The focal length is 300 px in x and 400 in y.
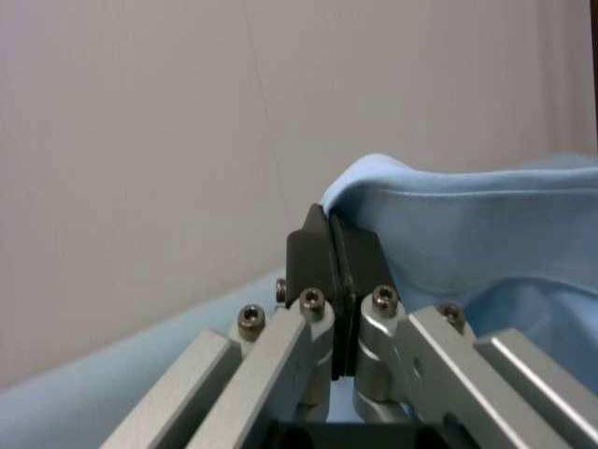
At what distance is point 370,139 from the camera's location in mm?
609

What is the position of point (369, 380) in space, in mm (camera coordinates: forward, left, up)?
(96, -23, -37)

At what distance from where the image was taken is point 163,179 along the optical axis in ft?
1.757

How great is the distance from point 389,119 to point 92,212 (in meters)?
0.571

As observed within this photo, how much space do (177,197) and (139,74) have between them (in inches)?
7.77

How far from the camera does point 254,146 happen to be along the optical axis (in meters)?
0.554

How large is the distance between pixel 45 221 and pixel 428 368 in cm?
63.3

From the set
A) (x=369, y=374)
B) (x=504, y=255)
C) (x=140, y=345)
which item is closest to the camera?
(x=369, y=374)

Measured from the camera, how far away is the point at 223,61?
55.6 centimetres

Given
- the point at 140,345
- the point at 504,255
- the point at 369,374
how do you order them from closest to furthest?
the point at 369,374
the point at 504,255
the point at 140,345

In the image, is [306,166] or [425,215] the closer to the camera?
[425,215]

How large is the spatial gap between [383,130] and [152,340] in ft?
1.706

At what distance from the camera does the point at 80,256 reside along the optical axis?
1.716 ft

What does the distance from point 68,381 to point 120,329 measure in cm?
9.6

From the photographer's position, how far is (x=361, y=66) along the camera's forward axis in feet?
1.914

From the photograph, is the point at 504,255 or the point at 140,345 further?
the point at 140,345

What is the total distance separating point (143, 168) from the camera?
0.535m

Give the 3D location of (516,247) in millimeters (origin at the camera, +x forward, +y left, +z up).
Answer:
(130, -95, -7)

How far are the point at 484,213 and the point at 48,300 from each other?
65.0 centimetres

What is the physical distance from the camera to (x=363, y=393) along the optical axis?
0.327ft

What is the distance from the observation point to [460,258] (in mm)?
134

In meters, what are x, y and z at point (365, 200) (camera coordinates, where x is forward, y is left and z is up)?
(0.130, -0.030, 0.008)

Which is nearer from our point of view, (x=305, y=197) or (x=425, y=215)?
(x=425, y=215)
